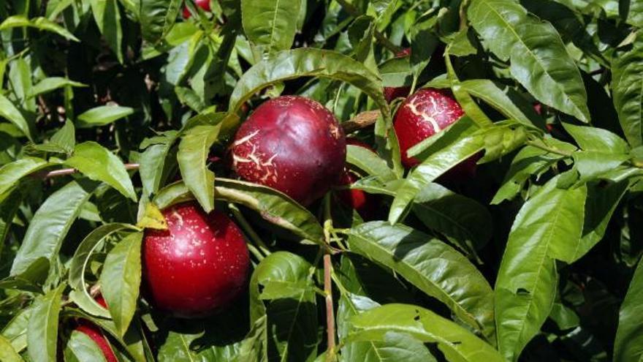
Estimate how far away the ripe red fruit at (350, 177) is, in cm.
102.6
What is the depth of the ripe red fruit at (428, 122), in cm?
100.0
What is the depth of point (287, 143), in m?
0.948
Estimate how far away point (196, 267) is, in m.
0.943
